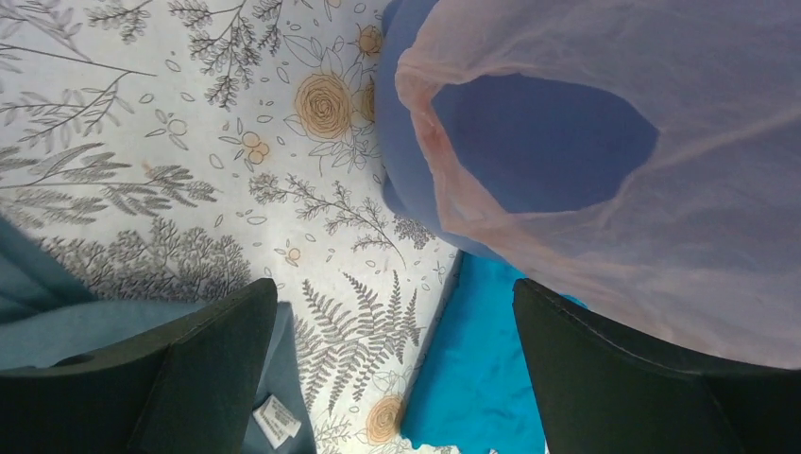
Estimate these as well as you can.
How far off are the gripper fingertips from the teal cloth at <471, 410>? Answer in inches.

10.1

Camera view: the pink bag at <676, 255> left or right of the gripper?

right

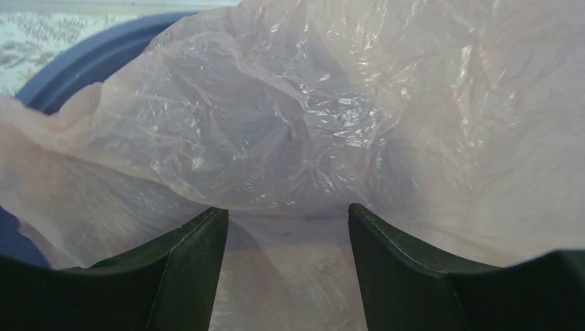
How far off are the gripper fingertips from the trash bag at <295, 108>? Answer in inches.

1.9

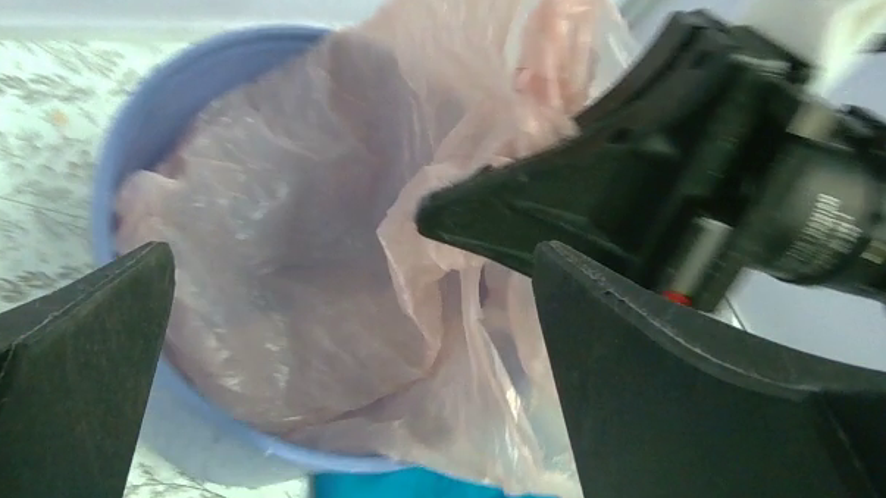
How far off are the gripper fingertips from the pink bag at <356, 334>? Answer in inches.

6.0

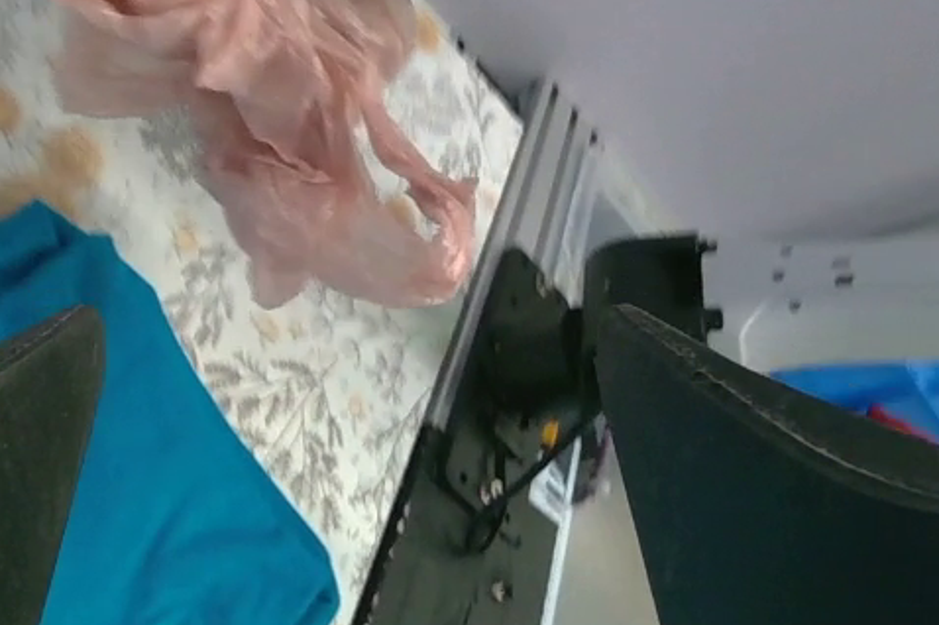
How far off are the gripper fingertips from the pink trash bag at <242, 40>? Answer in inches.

4.2

